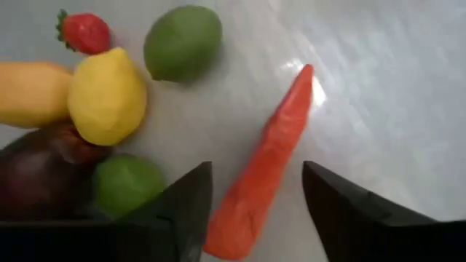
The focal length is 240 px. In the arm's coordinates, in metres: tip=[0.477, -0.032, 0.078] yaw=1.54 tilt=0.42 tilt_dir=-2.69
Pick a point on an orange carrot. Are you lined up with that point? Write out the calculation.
Orange carrot: pixel (266, 171)
Spot straight below the gripper: (265, 161)
Offset right in the image ≈ 0.001 m
Offset up in the image ≈ -0.007 m
Image right, in the arm's axes = (cos(yaw), sin(yaw)) = (cos(1.54), sin(1.54)) = (0.031, 1.000)
Image up, in the arm's axes = (-sin(yaw), cos(yaw)) = (-1.000, 0.031)
Move = offset right × image right + offset up × image up = 0.001 × (0.031, 1.000) + (-0.007) × (-1.000, 0.031) = (0.007, 0.001) m
Goal = tip + move = (0.477, -0.032) + (0.007, 0.001) = (0.484, -0.031) m
Length of the move = √(0.007² + 0.001²) = 0.007 m
Lined up (within 0.02 m)? 0.007 < 0.02, so yes
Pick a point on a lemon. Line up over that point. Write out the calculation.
Lemon: pixel (106, 94)
Spot straight below the gripper: (265, 161)
Offset right in the image ≈ -0.103 m
Offset up in the image ≈ 0.043 m
Image right, in the arm's axes = (cos(yaw), sin(yaw)) = (cos(1.54), sin(1.54)) = (0.031, 1.000)
Image up, in the arm's axes = (-sin(yaw), cos(yaw)) = (-1.000, 0.031)
Move = offset right × image right + offset up × image up = -0.103 × (0.031, 1.000) + 0.043 × (-1.000, 0.031) = (-0.046, -0.102) m
Goal = tip + move = (0.477, -0.032) + (-0.046, -0.102) = (0.431, -0.134) m
Length of the move = √((-0.046)² + (-0.102)²) = 0.112 m
Already lined up (within 0.02 m)? 0.112 ≥ 0.02, so no
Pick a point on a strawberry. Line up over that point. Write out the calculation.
Strawberry: pixel (85, 31)
Spot straight below the gripper: (265, 161)
Offset right in the image ≈ -0.134 m
Offset up in the image ≈ 0.093 m
Image right, in the arm's axes = (cos(yaw), sin(yaw)) = (cos(1.54), sin(1.54)) = (0.031, 1.000)
Image up, in the arm's axes = (-sin(yaw), cos(yaw)) = (-1.000, 0.031)
Move = offset right × image right + offset up × image up = -0.134 × (0.031, 1.000) + 0.093 × (-1.000, 0.031) = (-0.097, -0.131) m
Goal = tip + move = (0.477, -0.032) + (-0.097, -0.131) = (0.380, -0.163) m
Length of the move = √((-0.097)² + (-0.131)²) = 0.163 m
Already lined up (within 0.02 m)? 0.163 ≥ 0.02, so no
